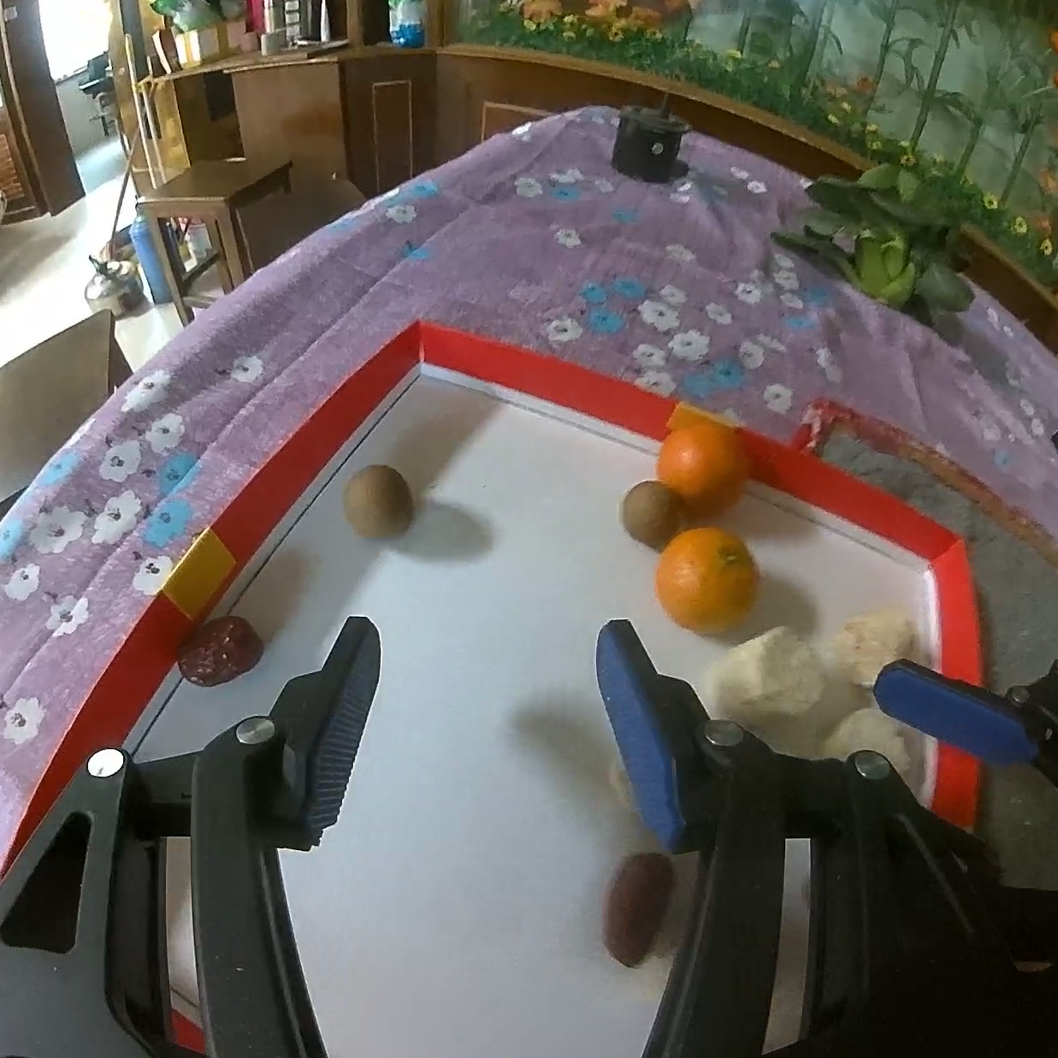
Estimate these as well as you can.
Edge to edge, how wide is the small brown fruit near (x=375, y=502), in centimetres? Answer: 2
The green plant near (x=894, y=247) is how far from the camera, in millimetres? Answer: 279
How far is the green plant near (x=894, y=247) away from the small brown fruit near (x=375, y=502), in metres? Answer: 0.42
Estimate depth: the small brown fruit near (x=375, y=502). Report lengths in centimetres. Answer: 16
